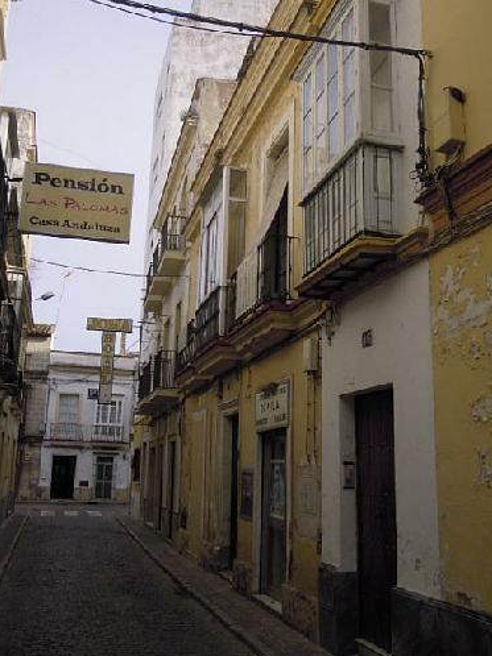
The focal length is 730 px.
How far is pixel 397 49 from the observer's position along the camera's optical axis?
5.57 m

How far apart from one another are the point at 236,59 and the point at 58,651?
74.2 feet

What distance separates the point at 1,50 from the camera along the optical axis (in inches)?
414

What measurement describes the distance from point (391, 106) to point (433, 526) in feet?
11.5

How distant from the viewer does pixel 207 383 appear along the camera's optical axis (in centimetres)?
1314

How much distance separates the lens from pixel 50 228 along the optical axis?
770 cm

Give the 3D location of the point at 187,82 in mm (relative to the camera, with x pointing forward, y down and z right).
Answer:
(25906, -8825, -2081)

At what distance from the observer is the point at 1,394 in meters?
16.1

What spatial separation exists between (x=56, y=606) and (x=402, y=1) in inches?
299

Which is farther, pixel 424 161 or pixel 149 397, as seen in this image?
pixel 149 397

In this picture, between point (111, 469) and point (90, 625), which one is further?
point (111, 469)

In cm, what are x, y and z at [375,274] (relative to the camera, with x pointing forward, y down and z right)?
(633, -46, 112)

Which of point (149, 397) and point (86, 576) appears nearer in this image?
point (86, 576)

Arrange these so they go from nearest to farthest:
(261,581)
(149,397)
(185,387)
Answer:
(261,581) < (185,387) < (149,397)

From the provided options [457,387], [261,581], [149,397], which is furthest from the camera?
[149,397]

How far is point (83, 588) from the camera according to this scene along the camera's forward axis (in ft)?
33.2

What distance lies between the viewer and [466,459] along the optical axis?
4.89 meters

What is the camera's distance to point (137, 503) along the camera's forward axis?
24.2m

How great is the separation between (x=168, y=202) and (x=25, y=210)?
13.8 m

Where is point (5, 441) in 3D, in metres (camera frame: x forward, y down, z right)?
(21.02, 3.27, -6.89)

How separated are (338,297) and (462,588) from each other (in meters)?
3.09

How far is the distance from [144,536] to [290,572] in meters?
10.3

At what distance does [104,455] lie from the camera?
1509 inches
